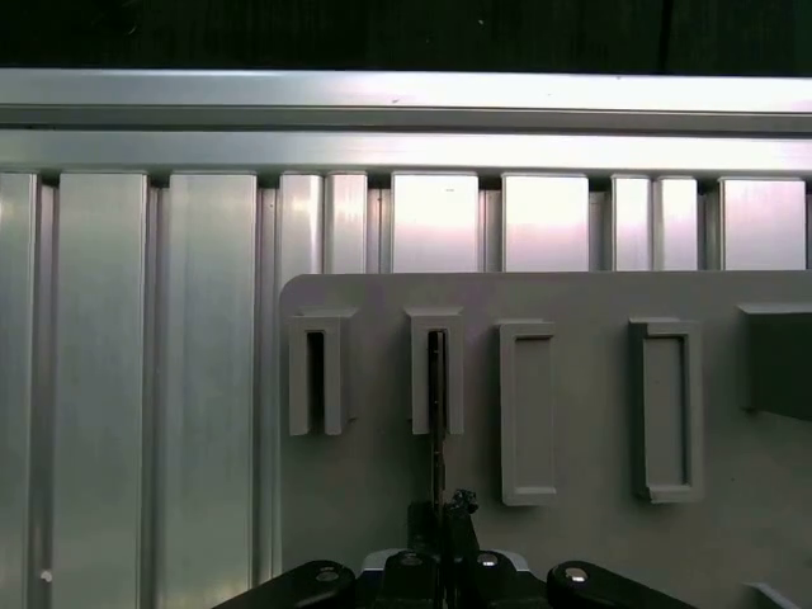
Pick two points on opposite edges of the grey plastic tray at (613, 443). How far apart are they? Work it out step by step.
Real size: about 10.1 cm
Edge pixels: (546, 274), (546, 570)
Apparent size = 570 - 274 = 296 px
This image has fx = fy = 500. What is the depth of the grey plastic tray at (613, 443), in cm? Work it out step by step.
Depth = focal length * real size / apparent size = 500 * 10.1 / 296 = 17.1 cm
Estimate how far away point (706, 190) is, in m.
0.18
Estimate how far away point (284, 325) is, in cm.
17.3
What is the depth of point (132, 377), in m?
0.18
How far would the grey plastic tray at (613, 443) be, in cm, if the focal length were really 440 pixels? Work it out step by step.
Depth = focal length * real size / apparent size = 440 * 10.1 / 296 = 15.0 cm
